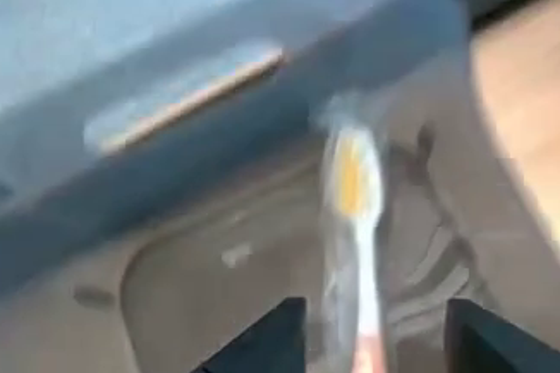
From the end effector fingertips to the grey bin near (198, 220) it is 0.110m.
